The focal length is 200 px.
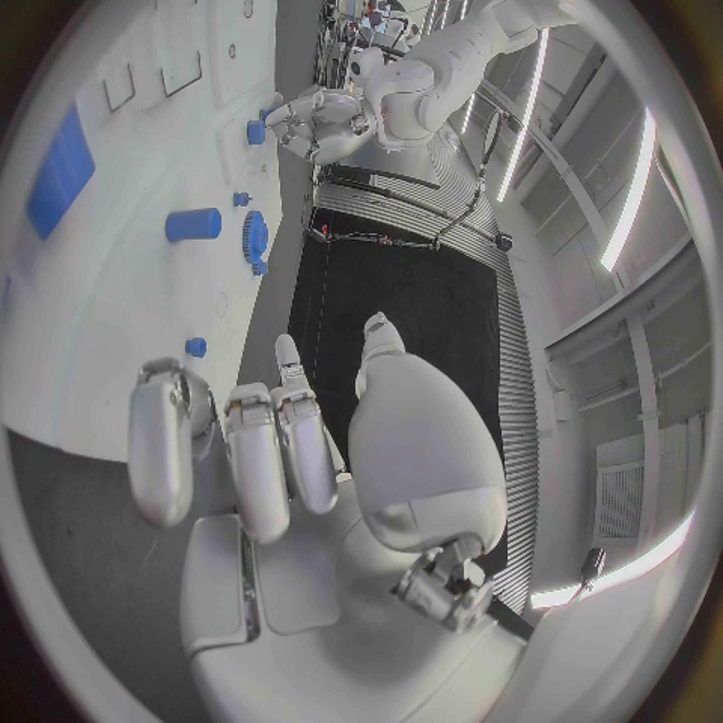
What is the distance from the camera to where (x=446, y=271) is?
128.0cm

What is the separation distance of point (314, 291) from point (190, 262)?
39.61 inches

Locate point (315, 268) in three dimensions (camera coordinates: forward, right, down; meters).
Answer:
(1.123, -0.228, -0.428)

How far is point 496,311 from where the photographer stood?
1.33 meters

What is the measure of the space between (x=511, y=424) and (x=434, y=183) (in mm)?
1429

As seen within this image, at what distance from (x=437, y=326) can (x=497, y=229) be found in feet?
5.28

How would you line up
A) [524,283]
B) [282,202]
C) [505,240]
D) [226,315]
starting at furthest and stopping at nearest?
[524,283] → [505,240] → [282,202] → [226,315]

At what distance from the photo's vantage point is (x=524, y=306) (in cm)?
158.6

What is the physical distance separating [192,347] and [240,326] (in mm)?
138

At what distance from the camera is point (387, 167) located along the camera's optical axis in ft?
1.89

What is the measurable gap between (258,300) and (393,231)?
102.4 cm

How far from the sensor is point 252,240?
0.23 m

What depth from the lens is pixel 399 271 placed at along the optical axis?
1.21 metres

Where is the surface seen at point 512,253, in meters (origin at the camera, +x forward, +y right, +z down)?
(1.737, 1.754, -0.954)

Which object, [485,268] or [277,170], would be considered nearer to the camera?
[277,170]

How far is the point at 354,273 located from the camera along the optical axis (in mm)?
1159

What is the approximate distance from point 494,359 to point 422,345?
61.4cm

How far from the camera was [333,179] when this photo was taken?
82.5cm

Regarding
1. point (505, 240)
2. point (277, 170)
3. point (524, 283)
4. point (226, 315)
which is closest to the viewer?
point (226, 315)

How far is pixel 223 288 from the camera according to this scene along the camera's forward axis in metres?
0.20

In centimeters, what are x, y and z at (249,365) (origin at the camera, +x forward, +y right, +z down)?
(33.2, -18.7, 0.6)

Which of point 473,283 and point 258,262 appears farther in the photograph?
point 473,283
